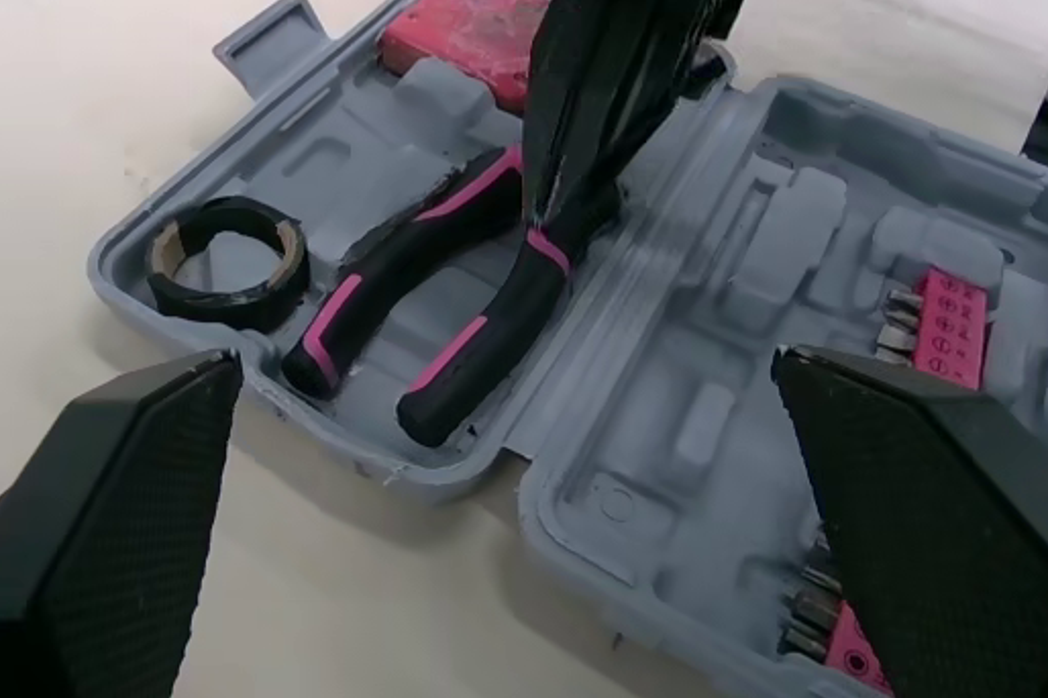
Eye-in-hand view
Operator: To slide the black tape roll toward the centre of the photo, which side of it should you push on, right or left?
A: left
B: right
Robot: A: left
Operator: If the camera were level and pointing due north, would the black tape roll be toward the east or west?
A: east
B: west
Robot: B: west
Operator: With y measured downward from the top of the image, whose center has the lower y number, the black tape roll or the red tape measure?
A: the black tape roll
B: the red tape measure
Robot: B: the red tape measure
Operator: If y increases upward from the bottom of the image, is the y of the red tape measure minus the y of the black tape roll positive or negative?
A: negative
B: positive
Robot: B: positive
